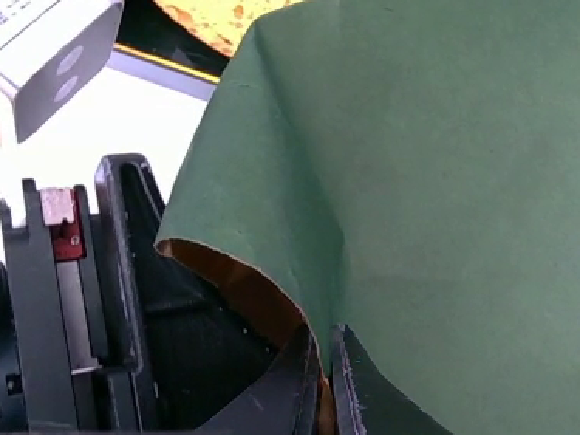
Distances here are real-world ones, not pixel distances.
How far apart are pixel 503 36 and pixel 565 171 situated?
0.156ft

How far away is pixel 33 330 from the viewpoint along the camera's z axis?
131 millimetres

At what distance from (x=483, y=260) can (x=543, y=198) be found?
28 millimetres

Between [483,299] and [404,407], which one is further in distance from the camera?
[483,299]

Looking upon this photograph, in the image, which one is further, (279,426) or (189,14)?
(189,14)

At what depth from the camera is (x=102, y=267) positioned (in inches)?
5.71

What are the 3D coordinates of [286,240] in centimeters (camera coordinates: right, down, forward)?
(-0.1, 0.5, 13.3)

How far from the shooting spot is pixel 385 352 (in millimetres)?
168

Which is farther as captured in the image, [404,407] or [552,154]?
[552,154]

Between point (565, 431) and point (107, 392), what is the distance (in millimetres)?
123

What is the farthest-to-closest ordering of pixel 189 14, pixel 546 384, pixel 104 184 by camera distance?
pixel 189 14, pixel 546 384, pixel 104 184

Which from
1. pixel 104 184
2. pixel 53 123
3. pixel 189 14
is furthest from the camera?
pixel 53 123

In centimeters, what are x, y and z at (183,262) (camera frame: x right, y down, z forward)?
(-2.4, 1.0, 14.2)

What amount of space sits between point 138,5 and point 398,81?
0.19 m

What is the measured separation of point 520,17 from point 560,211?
2.55 inches

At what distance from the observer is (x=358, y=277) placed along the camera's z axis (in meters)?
0.17

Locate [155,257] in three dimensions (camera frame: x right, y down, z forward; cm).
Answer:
(-3.2, 1.0, 14.8)

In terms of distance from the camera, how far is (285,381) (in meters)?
0.10

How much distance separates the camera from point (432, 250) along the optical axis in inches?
6.94

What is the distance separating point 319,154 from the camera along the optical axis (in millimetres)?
175

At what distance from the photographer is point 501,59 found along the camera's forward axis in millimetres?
191

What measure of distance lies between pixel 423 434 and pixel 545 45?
154 mm

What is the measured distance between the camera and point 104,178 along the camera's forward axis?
0.14 meters
